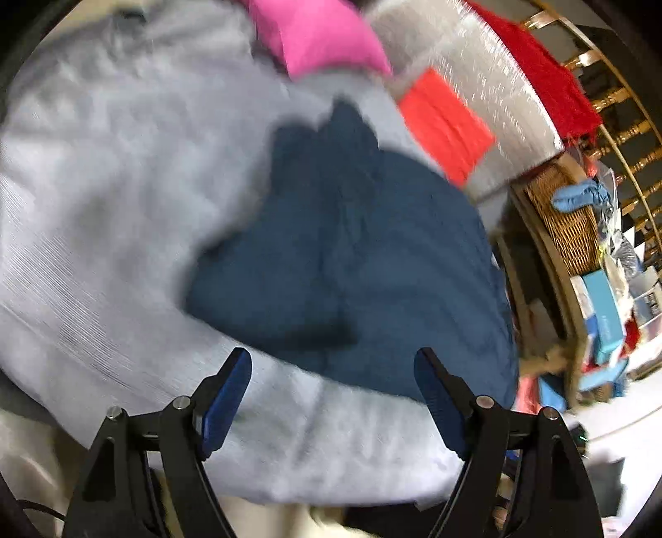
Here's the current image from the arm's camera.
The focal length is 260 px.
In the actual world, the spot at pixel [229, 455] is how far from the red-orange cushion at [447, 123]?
98.6 cm

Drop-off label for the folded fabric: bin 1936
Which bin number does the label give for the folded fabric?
The label says bin 1936.

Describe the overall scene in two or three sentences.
The camera looks down at a bed with a grey cover and a dark blue piece of fabric, possibly a garment, laid out on it. Pink and red-orange cushion-like items sit toward the top, and a wooden stand with a wicker basket and assorted clutter is on the right. Two black gripper arms with dark blue pads reach in from the bottom.

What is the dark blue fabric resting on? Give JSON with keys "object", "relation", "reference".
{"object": "dark blue fabric", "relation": "on", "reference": "grey bed cover"}

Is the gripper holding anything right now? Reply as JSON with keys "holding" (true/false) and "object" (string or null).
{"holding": false, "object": null}

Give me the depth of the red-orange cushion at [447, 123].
68.7 cm

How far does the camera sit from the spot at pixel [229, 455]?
10.9 cm

